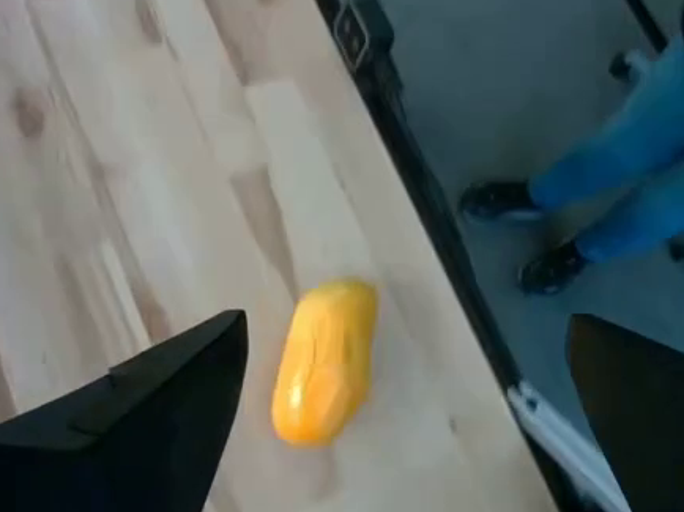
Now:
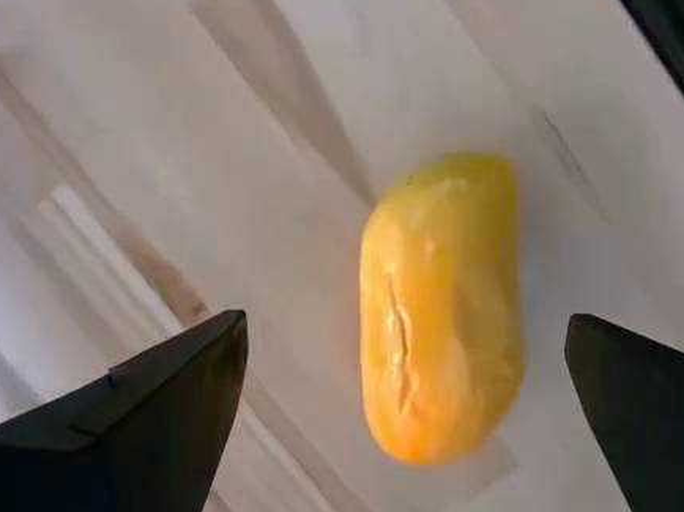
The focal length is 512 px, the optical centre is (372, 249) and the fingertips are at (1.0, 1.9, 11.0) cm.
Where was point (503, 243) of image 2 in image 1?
[367, 325]
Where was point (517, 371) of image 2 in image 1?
[361, 398]
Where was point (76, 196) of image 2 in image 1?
[114, 251]
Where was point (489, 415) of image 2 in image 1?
[339, 424]
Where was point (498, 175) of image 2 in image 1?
[370, 294]
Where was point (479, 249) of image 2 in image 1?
[357, 327]
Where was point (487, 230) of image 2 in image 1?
[361, 315]
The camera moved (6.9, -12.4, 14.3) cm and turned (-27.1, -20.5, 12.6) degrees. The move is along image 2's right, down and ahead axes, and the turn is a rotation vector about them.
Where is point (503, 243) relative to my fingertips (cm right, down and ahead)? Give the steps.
In image 1: (367, 325)
Lens distortion: small
Without the rotation = (367, 325) rotated by (27.1, 20.5, -12.6) degrees = (554, 48)
Disparity in y = 48 - 243 = -195 px
Pixels from centre = 48 - 249 = -201 px
Depth = (focal length × move down - pixels from centre × move ahead) / disparity = (512 × (-12.4) - (-201) × 14.3) / (-195) = (-6348.8 - (-2874.3)) / (-195) = -3474.5 / (-195) = 17.8 cm
Right of the camera = (x - centre x) × depth / focal length = (503 - 372) × 17.8 / 512 = 4.6 cm
Down from the camera = (y - centre y) × depth / focal length = (243 - 249) × 17.8 / 512 = -0.2 cm
Offset = (right, down, depth) - fingertips = (4.6, -0.2, 17.8) - (1.0, 1.9, 11.0) = (3.6, -2.1, 6.8) cm
Between the fingers? no
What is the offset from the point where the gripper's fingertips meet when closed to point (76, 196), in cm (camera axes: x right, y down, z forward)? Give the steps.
In image 1: (114, 251)
Lens distortion: small
Without the rotation = (114, 251) rotated by (27.1, 20.5, -12.6) degrees = (284, 42)
Disparity in x = 284 - 76 = 208 px
Pixels from centre = 284 - 372 = -88 px
Depth = (focal length × move right - pixels from centre × move ahead) / disparity = (512 × 6.9 - (-88) × 14.3) / 208 = (3532.8 - (-1258.4)) / 208 = 4791.2 / 208 = 23.0 cm
Right of the camera = (x - centre x) × depth / focal length = (76 - 372) × 23.0 / 512 = -13.3 cm
Down from the camera = (y - centre y) × depth / focal length = (196 - 249) × 23.0 / 512 = -2.4 cm
Offset = (right, down, depth) - fingertips = (-13.3, -2.4, 23.0) - (1.0, 1.9, 11.0) = (-14.3, -4.3, 12.0) cm
Between the fingers? no
